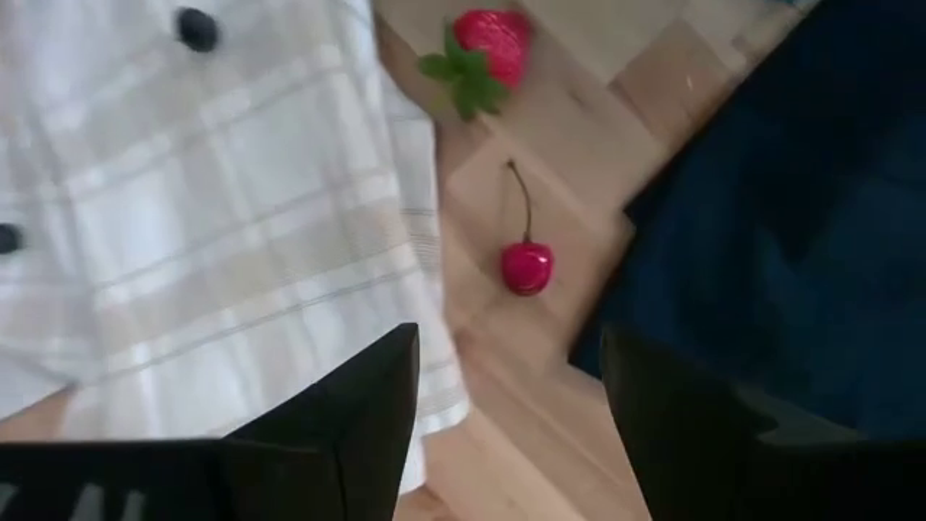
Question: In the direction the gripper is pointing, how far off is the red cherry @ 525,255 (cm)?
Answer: 7.6

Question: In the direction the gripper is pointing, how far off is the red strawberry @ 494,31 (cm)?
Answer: 8.6

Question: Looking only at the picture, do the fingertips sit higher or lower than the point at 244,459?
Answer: Higher

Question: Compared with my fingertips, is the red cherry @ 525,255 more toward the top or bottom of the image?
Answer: Top

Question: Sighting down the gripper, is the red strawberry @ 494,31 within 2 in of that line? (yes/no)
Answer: No

